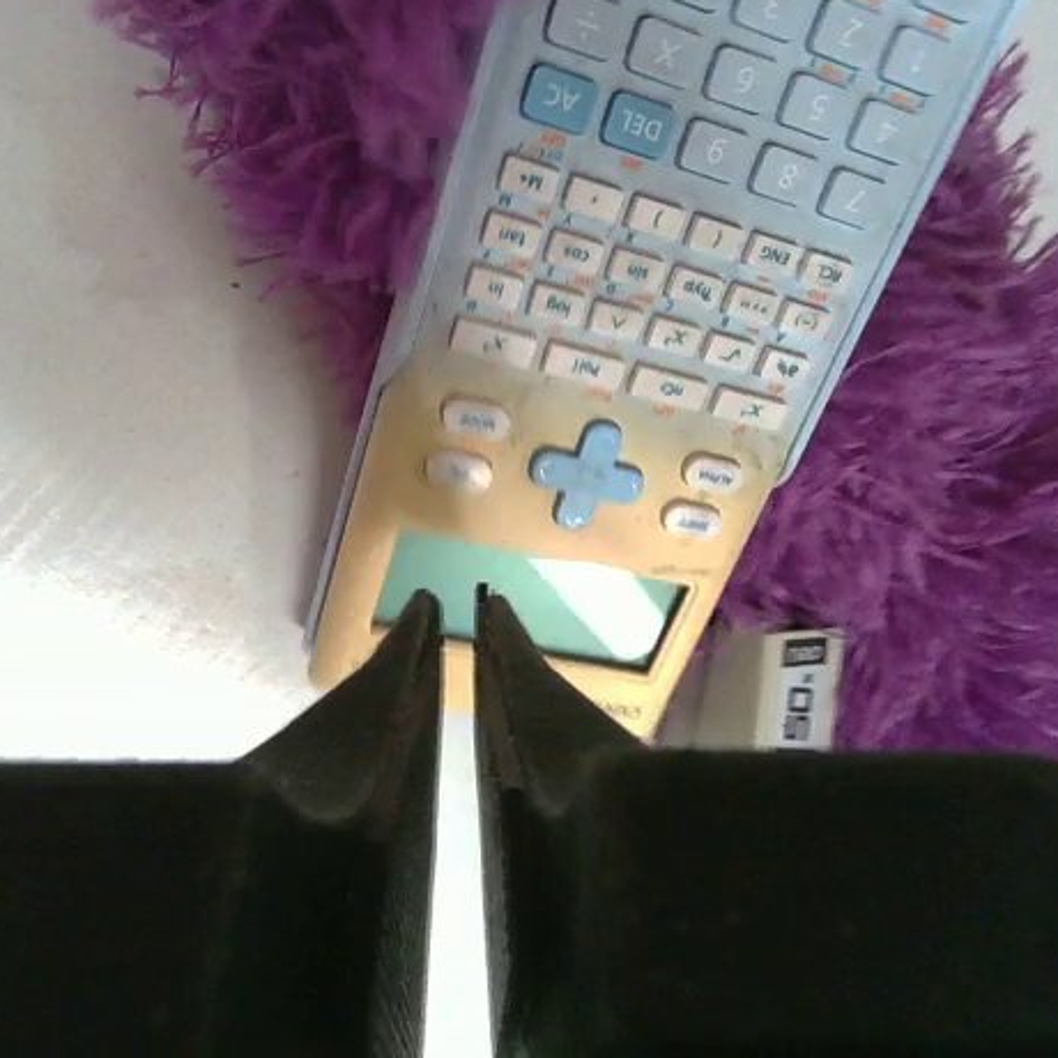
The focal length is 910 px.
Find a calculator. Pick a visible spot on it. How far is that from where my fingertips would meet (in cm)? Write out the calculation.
Where the fingertips would meet: pixel (454, 613), depth ≈ 14.9 cm
Calculator: pixel (702, 148), depth ≈ 12.6 cm
Forward = object depth - fingertip depth = 12.6 - 14.9 = -2.3 cm
Right of the fingertips ≈ 3.5 cm
Down from the fingertips ≈ -6.8 cm
Straight-line distance = √(forward² + right² + down²) = √((-2.3)² + 3.5² + (-6.8)²) = 8.0 cm
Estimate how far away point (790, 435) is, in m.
0.15
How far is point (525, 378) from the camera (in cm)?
13.6
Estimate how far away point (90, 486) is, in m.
0.16
